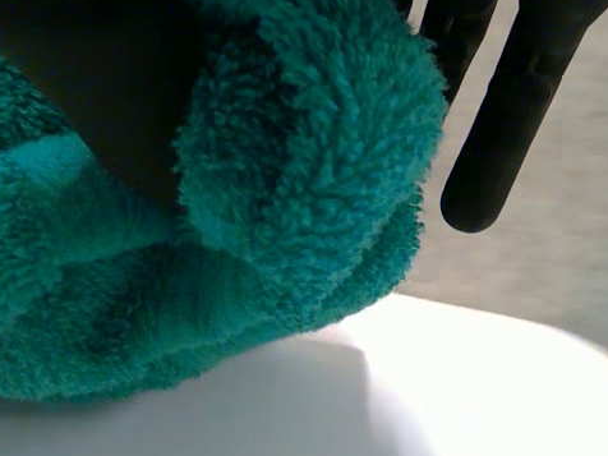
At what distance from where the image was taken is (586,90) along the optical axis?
0.462m

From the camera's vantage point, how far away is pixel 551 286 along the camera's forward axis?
0.497 m

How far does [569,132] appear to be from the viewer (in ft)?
1.540

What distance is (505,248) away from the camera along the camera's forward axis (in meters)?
0.490

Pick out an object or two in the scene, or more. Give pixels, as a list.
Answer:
- fluffy towel (290, 142)

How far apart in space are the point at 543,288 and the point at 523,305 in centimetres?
2.7

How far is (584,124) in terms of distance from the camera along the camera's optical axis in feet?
1.535

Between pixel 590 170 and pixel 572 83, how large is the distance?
3.35 inches

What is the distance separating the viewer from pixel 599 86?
1.513 feet

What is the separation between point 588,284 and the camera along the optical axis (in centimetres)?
49.7

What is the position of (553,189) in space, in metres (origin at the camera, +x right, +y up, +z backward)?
(0.241, 0.037, -0.479)

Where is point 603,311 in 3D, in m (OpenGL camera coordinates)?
(0.303, -0.084, -0.503)

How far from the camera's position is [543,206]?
0.482 metres
